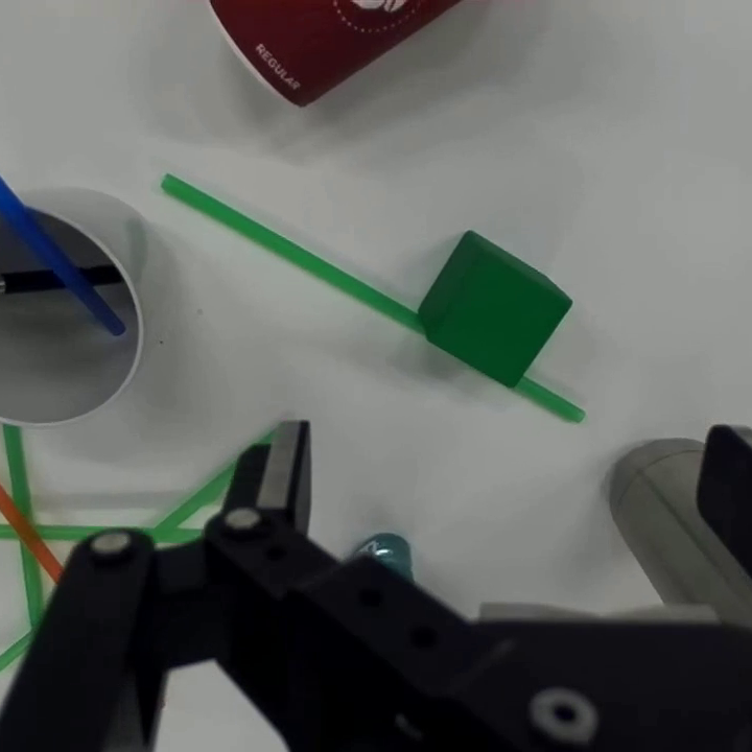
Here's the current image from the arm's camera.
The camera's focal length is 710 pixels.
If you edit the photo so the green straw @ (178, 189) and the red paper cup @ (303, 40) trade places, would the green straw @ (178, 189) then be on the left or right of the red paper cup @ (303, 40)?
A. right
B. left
A
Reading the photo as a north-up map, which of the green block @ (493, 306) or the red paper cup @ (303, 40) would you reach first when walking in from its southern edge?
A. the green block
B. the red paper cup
A
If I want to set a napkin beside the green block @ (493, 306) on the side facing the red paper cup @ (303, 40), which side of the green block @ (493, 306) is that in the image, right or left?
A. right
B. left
B
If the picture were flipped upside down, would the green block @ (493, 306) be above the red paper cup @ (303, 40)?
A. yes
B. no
A
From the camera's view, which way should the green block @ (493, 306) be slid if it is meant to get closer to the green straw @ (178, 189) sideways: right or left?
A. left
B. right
A
